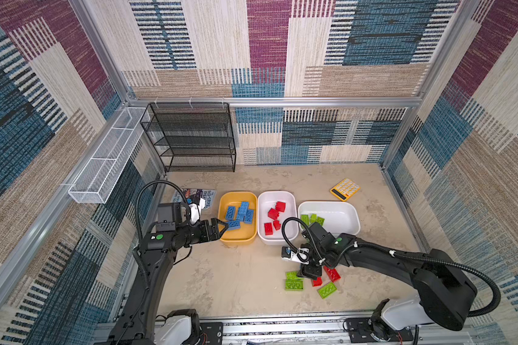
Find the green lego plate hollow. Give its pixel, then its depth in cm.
(290, 285), 83.1 cm
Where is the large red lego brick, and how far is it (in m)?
(274, 214), 1.017 m
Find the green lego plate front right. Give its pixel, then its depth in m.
(328, 289), 0.829 m
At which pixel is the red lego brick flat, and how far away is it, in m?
(269, 227), 0.975 m
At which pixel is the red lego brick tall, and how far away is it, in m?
(280, 206), 1.039 m
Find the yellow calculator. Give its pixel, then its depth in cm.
(345, 188), 112.6 cm
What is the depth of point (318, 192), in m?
1.119
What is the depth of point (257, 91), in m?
0.960
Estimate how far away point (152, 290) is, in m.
0.457
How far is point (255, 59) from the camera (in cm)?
85.6
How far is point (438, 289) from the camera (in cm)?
42.9
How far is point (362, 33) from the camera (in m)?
0.801
